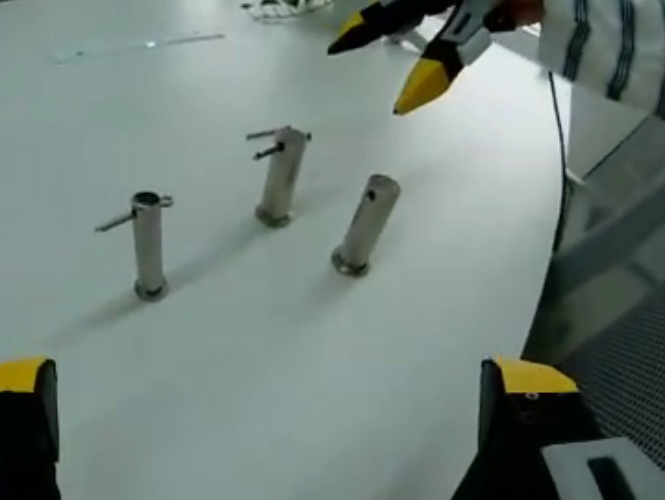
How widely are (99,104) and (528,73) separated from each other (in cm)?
140.7

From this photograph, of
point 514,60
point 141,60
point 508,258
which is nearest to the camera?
point 508,258

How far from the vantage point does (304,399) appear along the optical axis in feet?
0.594

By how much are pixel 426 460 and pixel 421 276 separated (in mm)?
128

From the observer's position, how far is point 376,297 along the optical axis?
0.795 feet

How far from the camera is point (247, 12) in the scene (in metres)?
0.744

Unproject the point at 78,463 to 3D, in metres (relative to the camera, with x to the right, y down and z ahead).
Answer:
(-0.098, 0.095, 0.121)

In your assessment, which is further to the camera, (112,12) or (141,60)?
(112,12)

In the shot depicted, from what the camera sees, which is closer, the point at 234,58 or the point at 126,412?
the point at 126,412

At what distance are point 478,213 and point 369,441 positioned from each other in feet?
0.804

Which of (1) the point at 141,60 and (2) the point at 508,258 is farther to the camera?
(1) the point at 141,60

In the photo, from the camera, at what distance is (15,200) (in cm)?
19.9

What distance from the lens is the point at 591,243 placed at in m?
0.304

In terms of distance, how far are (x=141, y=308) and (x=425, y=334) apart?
16.2 centimetres

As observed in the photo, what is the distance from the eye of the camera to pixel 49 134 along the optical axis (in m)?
0.258

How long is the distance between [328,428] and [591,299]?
0.852 ft

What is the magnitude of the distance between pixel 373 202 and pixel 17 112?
0.338 meters

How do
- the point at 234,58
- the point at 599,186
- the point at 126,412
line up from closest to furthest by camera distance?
the point at 126,412, the point at 234,58, the point at 599,186

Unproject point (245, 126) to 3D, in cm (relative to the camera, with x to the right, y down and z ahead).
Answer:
(-8.0, -11.6, 34.9)

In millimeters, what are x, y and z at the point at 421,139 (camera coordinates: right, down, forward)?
(106, -124, 436)

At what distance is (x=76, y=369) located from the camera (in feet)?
0.490

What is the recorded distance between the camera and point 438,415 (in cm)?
19.3

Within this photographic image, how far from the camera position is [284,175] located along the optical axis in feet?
0.772
